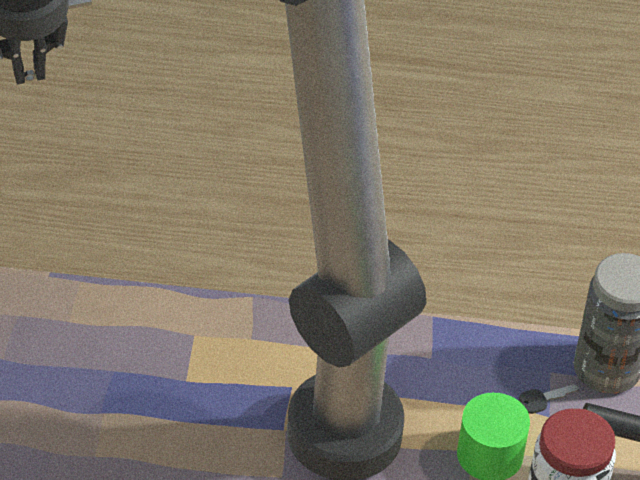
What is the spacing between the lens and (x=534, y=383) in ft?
7.218

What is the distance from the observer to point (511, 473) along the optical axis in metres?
2.129

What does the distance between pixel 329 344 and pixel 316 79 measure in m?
0.257

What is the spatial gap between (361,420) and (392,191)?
1.111 m

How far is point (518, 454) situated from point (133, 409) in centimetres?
33.1

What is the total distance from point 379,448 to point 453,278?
1002 millimetres

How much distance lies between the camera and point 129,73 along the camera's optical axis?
3291mm

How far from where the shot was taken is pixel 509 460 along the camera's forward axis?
211.1 centimetres

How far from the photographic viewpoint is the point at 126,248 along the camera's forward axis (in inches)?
121.82

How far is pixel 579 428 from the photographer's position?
2014 millimetres

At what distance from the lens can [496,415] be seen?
2.114m

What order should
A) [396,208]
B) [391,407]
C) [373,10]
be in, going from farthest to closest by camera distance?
[373,10]
[396,208]
[391,407]

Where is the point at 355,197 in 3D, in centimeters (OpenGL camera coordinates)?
(2.7, 3.2, -190.9)

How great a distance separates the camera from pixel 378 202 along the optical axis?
76.00 inches

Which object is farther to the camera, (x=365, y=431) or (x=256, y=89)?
(x=256, y=89)

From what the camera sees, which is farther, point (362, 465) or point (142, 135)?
point (142, 135)

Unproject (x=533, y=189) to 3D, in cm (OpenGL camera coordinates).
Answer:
(27.1, 6.4, -319.4)
